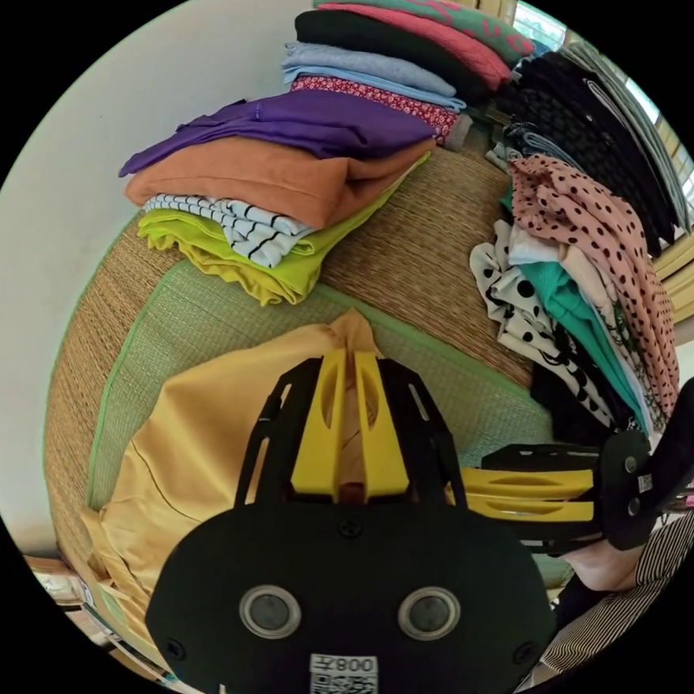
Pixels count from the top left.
Input: The spot at (475,299) and the spot at (231,345): distance, in metres?
Output: 0.295 m.
Input: The spot at (472,294) and the spot at (220,373): distance, in metres?
Output: 0.311 m.
Input: The spot at (358,206) and the spot at (314,201): distance, in metres?
Output: 0.067 m.
Input: Need depth of the spot at (472,294) from the camera. In metres, please.
Output: 0.249 m.
Input: Say the depth of the spot at (220,373). In metres, please.
Output: 0.216 m.
